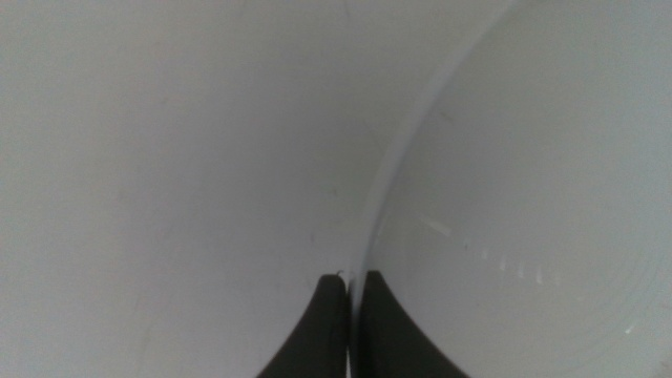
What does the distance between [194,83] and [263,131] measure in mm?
29

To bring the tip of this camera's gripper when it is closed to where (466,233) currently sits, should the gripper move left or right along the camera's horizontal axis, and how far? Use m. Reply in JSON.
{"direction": "right", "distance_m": 0.030}

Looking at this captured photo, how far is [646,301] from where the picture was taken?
0.138 meters

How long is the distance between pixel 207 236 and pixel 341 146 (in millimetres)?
60

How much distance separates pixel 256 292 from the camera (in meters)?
0.185

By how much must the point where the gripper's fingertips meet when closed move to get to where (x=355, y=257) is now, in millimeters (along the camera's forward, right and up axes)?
(69, 2, 2)

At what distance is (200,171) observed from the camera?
17.2 centimetres

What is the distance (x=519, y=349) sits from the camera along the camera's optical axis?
13.9cm

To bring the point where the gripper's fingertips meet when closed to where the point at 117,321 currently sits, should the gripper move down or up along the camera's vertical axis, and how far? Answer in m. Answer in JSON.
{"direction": "down", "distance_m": 0.019}

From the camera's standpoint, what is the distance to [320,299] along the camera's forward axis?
10.0cm

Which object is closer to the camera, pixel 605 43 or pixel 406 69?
pixel 605 43

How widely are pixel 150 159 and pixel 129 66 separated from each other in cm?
3.2

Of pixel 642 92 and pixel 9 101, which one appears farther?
pixel 9 101

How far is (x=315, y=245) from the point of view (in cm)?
18.6

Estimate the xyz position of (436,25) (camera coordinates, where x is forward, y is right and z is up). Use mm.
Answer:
(180, 36, 63)

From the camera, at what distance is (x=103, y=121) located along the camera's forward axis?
0.532 feet

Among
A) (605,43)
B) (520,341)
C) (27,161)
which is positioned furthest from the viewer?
(27,161)

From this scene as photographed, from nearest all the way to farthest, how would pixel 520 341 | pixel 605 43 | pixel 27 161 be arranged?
pixel 605 43, pixel 520 341, pixel 27 161

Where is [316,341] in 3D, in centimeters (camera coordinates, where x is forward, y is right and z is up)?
(8.4, -0.4, -2.7)

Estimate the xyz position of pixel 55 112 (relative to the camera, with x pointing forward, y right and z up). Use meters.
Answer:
(0.158, -0.095, 0.026)

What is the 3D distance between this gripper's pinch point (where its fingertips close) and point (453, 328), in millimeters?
33

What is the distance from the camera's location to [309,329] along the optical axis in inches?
3.49

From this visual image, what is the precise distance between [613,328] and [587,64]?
77mm

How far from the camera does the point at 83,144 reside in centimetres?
16.2

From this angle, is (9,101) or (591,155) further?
(9,101)

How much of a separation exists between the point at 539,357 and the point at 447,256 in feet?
0.146

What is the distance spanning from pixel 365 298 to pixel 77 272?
120 millimetres
